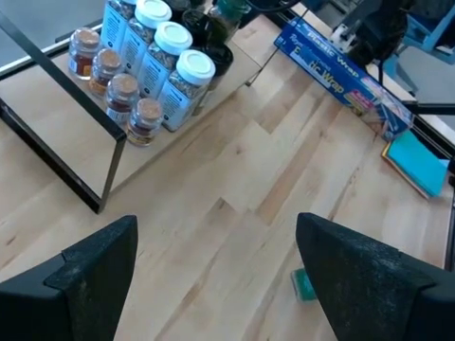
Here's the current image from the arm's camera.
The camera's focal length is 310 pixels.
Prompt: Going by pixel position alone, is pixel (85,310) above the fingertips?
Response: No.

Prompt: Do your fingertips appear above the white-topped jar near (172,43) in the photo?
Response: No.

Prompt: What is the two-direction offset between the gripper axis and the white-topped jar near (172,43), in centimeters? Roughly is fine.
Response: The gripper should go 3 centimeters left and 8 centimeters up.

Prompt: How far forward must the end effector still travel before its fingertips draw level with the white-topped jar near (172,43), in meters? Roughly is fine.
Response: 0.29 meters more.

